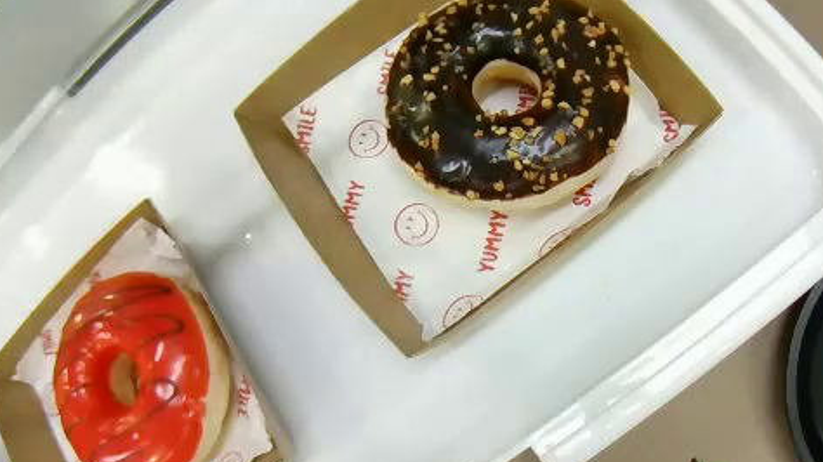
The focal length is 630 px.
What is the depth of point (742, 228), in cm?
22.1
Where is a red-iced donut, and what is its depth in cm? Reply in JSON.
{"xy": [141, 362], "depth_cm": 23.0}
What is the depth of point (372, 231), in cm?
25.3
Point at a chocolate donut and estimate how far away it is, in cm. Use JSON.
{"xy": [523, 160], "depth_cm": 20.8}
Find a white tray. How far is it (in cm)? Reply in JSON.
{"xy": [612, 327], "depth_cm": 22.8}
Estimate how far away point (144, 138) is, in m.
0.292
